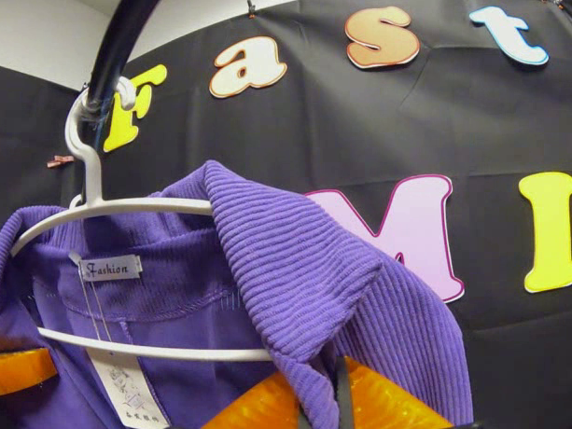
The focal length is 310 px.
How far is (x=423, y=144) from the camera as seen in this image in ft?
1.854

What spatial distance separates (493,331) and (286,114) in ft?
2.363

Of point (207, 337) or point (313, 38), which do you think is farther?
point (313, 38)

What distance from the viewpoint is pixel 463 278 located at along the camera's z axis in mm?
492

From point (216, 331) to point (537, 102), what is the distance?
2.653 ft

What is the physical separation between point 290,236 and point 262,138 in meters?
0.616

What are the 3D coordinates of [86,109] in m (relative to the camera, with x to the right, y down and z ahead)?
(-0.130, -0.075, 0.148)

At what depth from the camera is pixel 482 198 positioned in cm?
50.3

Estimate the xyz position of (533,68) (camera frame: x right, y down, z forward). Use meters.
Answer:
(0.619, -0.446, 0.480)

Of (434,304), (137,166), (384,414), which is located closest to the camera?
(384,414)

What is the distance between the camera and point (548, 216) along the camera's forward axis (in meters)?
0.445

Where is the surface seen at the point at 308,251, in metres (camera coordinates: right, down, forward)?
(0.009, 0.017, 0.119)

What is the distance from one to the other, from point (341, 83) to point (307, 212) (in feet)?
2.101

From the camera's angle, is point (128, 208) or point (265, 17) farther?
point (265, 17)

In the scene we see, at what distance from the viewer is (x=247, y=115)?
0.718 meters

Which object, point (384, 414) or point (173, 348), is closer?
point (384, 414)

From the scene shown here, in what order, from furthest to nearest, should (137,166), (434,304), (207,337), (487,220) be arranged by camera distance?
(137,166)
(487,220)
(207,337)
(434,304)

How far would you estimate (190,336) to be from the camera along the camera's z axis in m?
0.144

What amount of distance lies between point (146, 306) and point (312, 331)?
0.104m

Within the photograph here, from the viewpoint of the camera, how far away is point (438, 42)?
57.8cm

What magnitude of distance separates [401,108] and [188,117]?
57.2 centimetres

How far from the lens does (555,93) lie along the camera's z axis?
0.456 metres

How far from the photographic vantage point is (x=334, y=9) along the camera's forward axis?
690 millimetres
